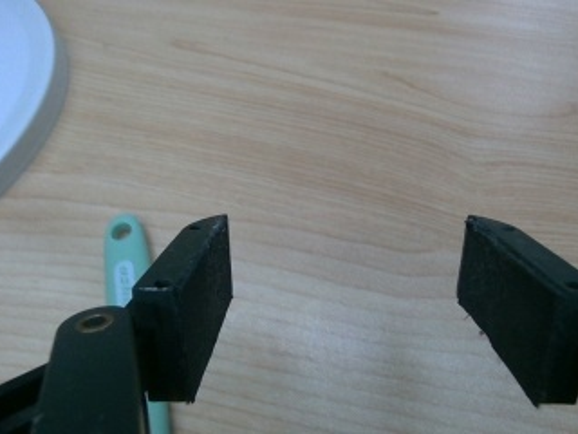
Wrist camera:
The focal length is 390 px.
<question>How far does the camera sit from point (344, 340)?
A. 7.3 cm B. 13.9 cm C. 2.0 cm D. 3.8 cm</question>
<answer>B</answer>
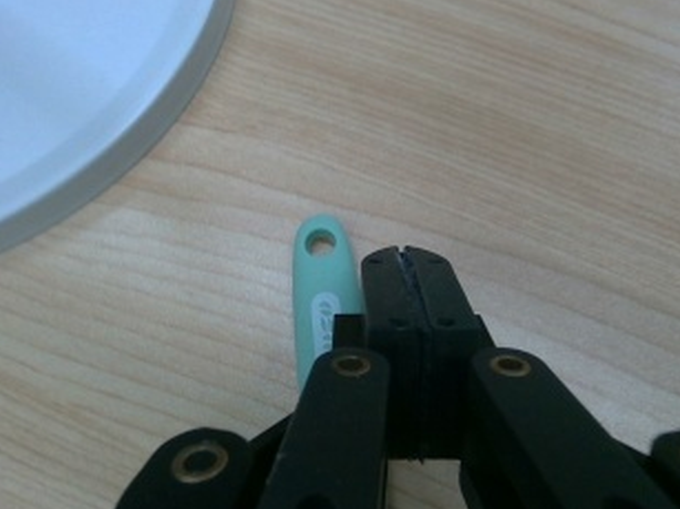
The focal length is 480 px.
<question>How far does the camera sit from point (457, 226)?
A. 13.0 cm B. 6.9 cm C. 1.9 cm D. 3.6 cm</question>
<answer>A</answer>
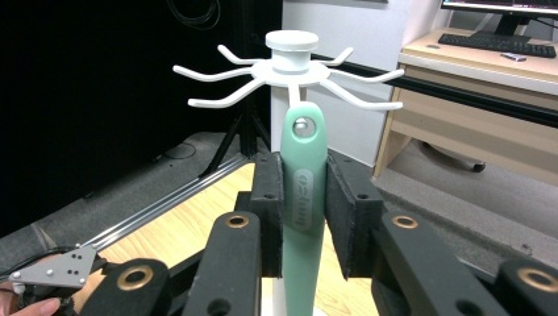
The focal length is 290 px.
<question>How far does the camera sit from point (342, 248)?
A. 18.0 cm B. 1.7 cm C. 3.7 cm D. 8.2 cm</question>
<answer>D</answer>
